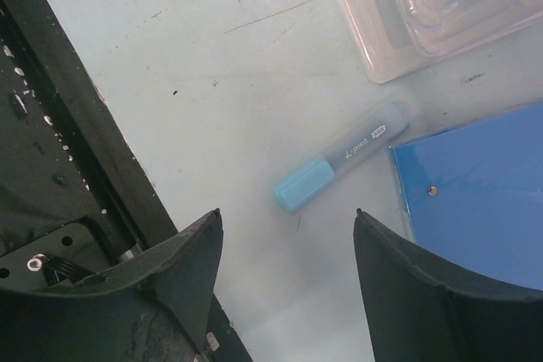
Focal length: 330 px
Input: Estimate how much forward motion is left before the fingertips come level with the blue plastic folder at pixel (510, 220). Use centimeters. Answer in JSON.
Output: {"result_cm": 6.3}
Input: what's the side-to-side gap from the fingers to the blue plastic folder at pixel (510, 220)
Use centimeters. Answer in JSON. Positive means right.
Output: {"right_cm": 18.7}
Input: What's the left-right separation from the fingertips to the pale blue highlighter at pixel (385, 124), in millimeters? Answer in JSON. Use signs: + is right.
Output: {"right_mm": 73}
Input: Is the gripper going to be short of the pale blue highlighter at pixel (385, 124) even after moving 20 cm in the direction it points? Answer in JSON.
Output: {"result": false}
